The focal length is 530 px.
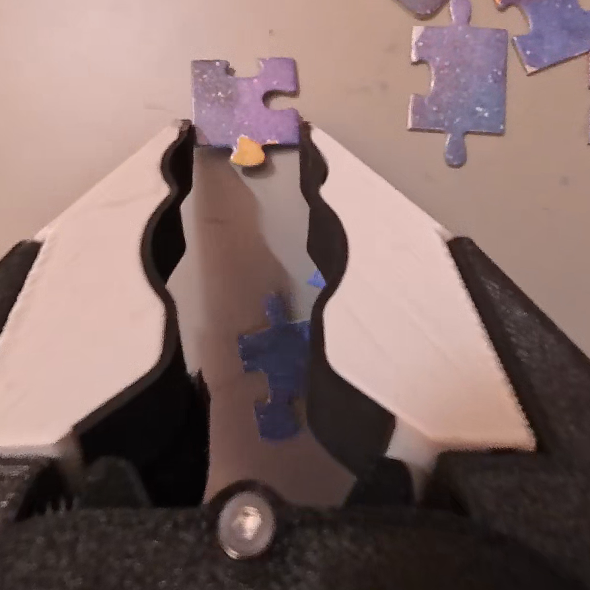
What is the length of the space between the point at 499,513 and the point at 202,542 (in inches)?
1.23

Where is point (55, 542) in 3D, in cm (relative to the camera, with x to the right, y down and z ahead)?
(-2.3, 2.2, 5.5)

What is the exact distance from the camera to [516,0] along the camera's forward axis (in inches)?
5.75

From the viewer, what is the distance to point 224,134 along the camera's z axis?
0.480 ft

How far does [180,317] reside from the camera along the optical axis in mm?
160

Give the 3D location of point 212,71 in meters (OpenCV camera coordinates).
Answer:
(-0.025, -0.066, 0.146)

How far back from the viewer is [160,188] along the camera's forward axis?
0.10m

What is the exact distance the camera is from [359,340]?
0.260 ft

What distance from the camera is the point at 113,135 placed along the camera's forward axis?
6.02 inches

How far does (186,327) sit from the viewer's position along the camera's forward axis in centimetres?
16.1

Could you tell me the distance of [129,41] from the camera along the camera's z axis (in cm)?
14.9

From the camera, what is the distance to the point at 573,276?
0.16m

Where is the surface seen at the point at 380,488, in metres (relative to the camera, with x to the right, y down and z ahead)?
(0.009, 0.020, 0.064)
